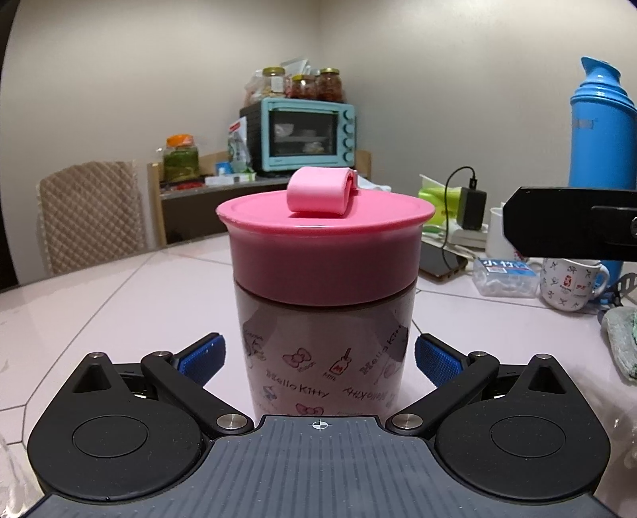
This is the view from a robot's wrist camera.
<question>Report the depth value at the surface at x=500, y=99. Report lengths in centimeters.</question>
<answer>Approx. 70.5 centimeters.</answer>
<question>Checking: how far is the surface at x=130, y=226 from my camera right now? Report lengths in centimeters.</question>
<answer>Approx. 95.2 centimeters.</answer>
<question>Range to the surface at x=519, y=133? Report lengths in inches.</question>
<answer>Approx. 27.3 inches.</answer>
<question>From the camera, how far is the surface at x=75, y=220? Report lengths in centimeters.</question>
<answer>Approx. 80.2 centimeters.</answer>
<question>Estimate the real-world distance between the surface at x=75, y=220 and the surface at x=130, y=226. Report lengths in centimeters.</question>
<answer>Approx. 23.3 centimeters.</answer>
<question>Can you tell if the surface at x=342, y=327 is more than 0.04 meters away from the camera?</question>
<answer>Yes.</answer>
